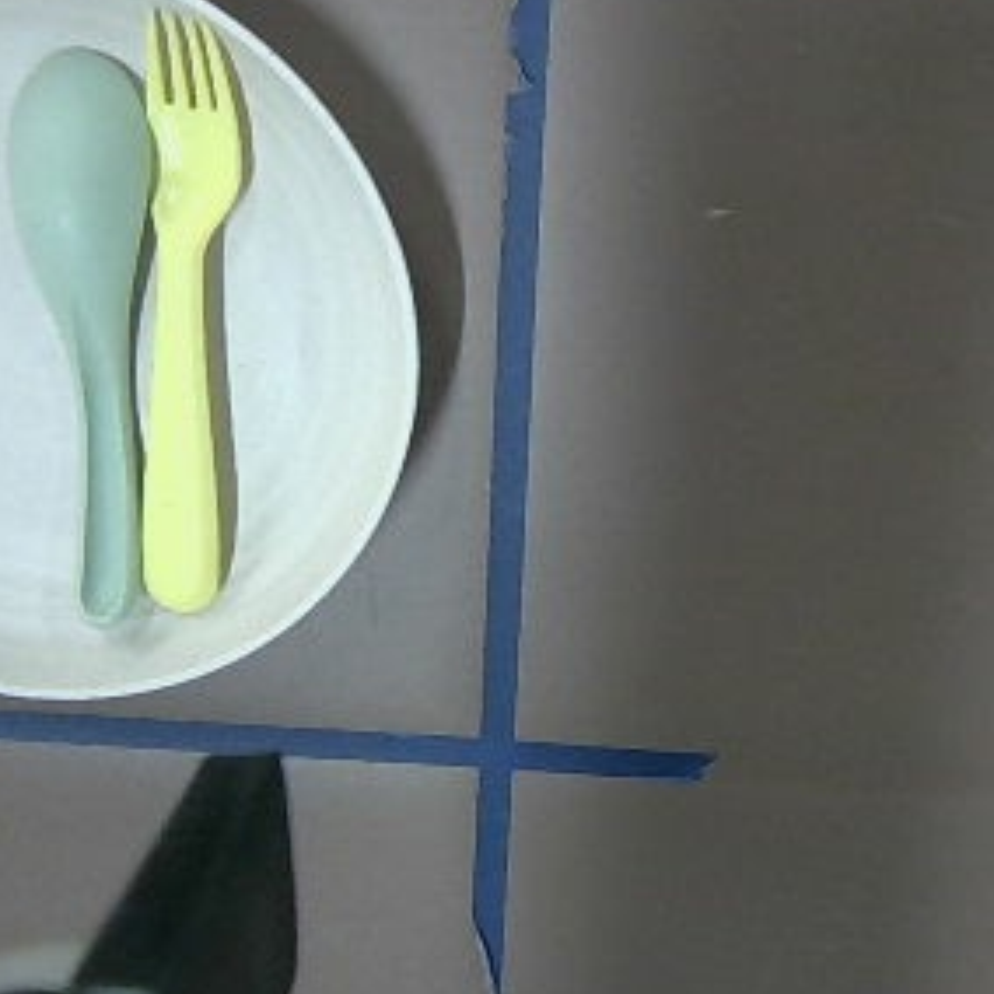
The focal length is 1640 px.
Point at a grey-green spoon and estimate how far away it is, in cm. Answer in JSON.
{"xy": [82, 152], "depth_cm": 40.4}
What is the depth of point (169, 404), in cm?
42.5
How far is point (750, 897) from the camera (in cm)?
48.8
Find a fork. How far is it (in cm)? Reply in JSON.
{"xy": [190, 78], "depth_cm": 40.1}
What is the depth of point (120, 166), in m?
0.409
